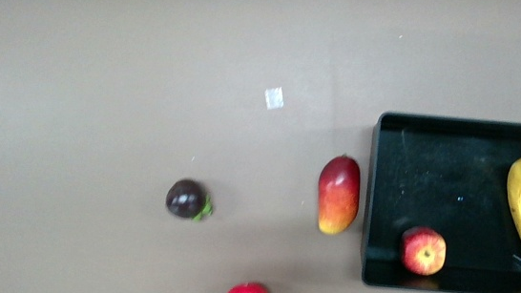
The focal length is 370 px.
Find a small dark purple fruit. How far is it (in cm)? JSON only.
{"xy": [188, 200], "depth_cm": 55.0}
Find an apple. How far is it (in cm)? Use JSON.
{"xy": [424, 245], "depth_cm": 53.8}
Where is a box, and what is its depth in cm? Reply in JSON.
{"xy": [438, 169], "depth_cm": 58.8}
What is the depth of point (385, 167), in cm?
58.9
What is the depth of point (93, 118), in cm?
59.5
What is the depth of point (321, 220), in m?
0.569
